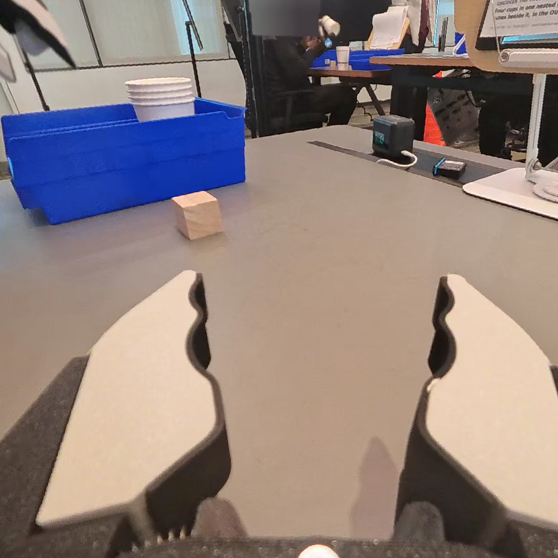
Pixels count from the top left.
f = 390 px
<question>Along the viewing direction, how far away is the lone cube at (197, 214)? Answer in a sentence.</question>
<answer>The camera is separated from the lone cube at (197, 214) by 43.7cm.</answer>
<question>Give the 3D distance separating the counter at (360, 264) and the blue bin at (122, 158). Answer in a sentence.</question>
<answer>Going straight from the counter at (360, 264) to the blue bin at (122, 158) covers 33.2cm.</answer>
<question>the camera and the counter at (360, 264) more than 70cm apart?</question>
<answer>nope</answer>
